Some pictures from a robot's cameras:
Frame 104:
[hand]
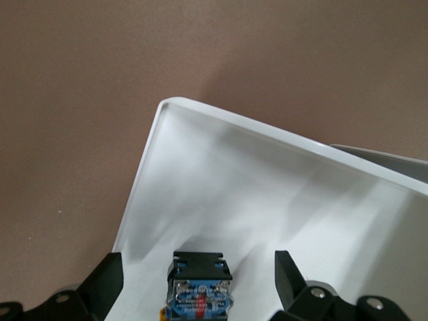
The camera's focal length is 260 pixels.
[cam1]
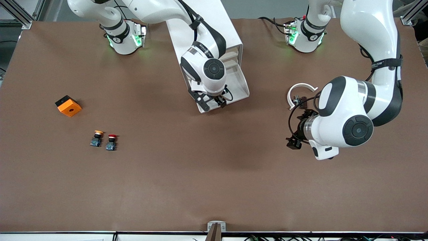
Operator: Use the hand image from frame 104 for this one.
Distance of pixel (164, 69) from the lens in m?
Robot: The depth is 0.215 m.
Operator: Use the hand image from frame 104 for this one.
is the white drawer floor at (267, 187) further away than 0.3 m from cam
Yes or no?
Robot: No.
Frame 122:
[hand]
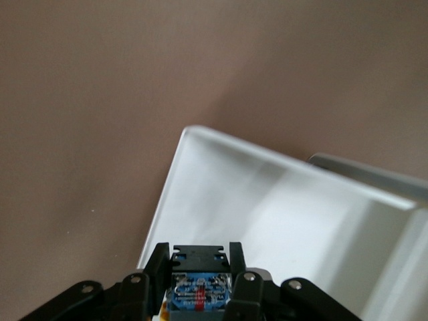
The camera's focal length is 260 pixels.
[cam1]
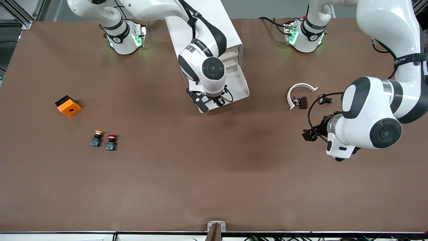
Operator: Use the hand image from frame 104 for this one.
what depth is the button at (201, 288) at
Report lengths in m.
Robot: Approximately 0.138 m.
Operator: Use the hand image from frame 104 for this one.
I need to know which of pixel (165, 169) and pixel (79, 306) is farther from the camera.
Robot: I'd go with pixel (165, 169).
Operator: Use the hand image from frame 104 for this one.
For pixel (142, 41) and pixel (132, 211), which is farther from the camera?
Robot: Pixel (142, 41) is deeper.
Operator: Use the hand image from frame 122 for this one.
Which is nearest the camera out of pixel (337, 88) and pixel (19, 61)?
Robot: Pixel (19, 61), it seems.
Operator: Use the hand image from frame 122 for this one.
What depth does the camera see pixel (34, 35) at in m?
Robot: Its depth is about 0.231 m.
